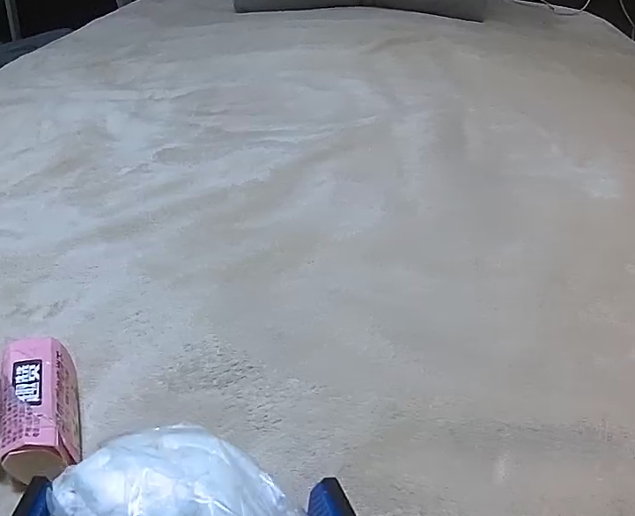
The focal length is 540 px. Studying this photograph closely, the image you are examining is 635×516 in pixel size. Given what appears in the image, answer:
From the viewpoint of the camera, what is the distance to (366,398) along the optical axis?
21.7cm

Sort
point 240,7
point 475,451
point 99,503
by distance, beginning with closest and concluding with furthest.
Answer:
point 99,503, point 475,451, point 240,7

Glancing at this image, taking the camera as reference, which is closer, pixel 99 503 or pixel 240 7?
pixel 99 503

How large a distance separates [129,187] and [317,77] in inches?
12.60

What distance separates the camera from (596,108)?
58.2cm

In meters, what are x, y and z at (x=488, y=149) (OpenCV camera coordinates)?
(0.146, -0.094, 0.436)

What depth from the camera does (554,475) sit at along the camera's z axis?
18.6cm

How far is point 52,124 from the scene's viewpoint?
53.9cm

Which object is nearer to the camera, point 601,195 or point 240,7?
point 601,195

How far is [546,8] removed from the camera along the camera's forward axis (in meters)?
1.363

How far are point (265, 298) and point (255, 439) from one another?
83 millimetres

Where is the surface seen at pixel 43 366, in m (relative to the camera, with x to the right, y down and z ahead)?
(-0.113, 0.044, 0.201)

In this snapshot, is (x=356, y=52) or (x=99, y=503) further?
(x=356, y=52)

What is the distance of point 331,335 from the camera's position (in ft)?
0.807

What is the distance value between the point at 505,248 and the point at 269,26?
30.78 inches

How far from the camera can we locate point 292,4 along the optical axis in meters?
1.202

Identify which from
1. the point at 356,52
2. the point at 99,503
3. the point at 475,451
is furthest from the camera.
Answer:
the point at 356,52

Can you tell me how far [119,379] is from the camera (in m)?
0.223

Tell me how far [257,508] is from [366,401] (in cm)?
12.7

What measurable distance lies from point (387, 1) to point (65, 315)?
1.159 m

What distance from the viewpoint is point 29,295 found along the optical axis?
0.274 m

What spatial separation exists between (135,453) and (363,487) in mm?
108

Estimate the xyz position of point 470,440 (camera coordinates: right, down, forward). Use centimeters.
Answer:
(6.3, 6.8, 20.0)
